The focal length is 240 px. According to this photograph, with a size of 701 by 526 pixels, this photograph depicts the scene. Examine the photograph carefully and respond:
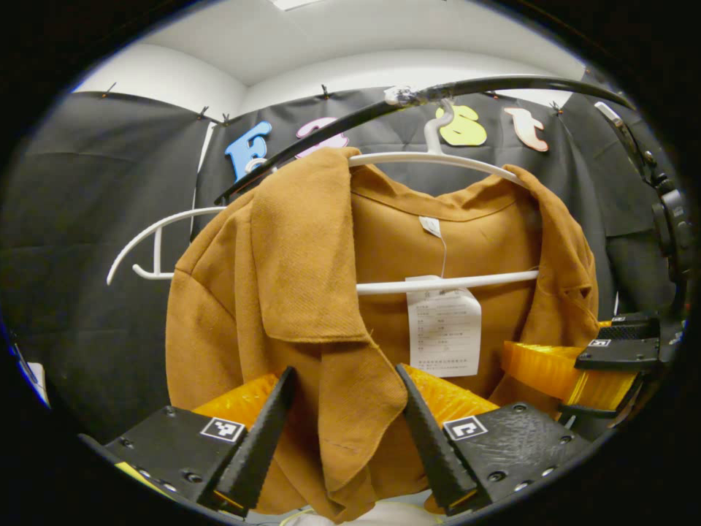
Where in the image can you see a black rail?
(501, 82)

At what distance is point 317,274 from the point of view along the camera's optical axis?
9.5 centimetres

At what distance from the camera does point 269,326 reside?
9.9 centimetres

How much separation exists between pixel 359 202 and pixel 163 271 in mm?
883

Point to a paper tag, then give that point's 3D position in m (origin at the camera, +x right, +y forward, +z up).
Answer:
(444, 332), at (0.062, 0.141, -0.051)

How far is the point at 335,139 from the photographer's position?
740mm

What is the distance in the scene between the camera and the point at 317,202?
10.8 centimetres

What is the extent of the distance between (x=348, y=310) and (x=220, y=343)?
9.0cm

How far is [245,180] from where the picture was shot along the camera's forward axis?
0.321 metres

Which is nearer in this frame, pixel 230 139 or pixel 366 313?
pixel 366 313

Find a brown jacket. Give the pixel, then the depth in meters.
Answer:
(289, 248), 0.101 meters

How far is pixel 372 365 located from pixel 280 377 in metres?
0.049

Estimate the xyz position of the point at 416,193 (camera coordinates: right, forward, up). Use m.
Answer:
(0.048, 0.162, 0.058)

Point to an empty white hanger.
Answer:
(158,234)

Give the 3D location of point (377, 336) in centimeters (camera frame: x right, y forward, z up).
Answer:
(1.8, 14.7, -5.4)

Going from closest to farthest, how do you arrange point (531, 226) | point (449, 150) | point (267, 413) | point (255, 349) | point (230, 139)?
1. point (267, 413)
2. point (255, 349)
3. point (531, 226)
4. point (449, 150)
5. point (230, 139)

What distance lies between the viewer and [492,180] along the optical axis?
146mm

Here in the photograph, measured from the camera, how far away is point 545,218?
11.3cm

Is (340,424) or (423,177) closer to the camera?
(340,424)

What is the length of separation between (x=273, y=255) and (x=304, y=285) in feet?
0.078

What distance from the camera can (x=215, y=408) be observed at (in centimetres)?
6.8
